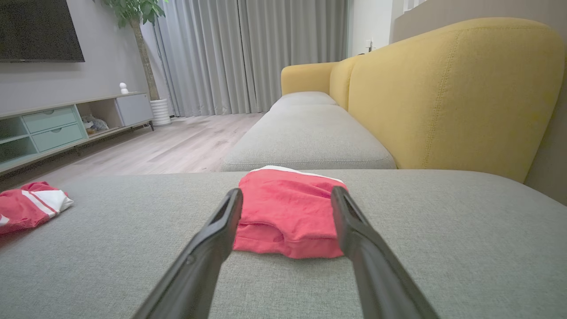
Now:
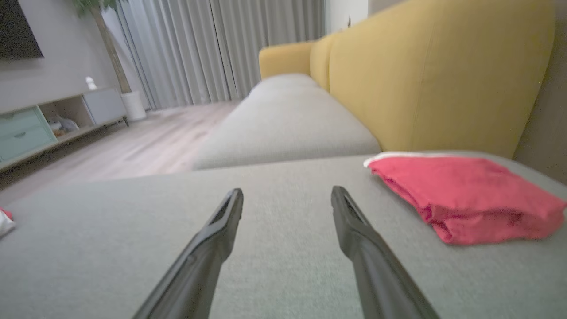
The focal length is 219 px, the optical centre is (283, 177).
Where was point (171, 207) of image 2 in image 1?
[211, 198]
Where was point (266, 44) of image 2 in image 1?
[289, 62]
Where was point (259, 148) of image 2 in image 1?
[283, 156]
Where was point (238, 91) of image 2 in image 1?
[258, 104]
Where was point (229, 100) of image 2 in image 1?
[249, 112]
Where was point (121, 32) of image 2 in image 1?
[155, 44]
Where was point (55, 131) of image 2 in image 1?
[87, 129]
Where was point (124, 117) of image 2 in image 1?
[150, 121]
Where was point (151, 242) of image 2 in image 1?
[198, 223]
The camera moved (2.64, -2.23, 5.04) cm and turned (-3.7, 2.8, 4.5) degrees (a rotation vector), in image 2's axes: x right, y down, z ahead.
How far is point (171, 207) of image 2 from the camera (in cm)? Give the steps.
Same point in image 1: (211, 198)
Lens distortion: small
Corrected for the turn = (211, 198) rotated by (3.7, -2.8, -4.5) degrees = (201, 190)
Shift in x = 201 - 171 = 30 px
Pixels from centre = 201 - 283 = -82 px
Depth = (focal length · move right - pixels from centre · move ahead) / shift = (219 · 2.64 - (-82) · 5.04) / 30 = (578.16 - (-413.28)) / 30 = 991.44 / 30 = 33.0 cm
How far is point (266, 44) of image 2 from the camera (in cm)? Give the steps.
Same point in image 1: (289, 62)
Lens distortion: small
Corrected for the turn = (289, 62) rotated by (3.7, -2.8, -4.5) degrees = (268, 44)
Shift in x = 268 - 266 = 2 px, too small to triangulate
Depth by eye ≈ 322.2 cm
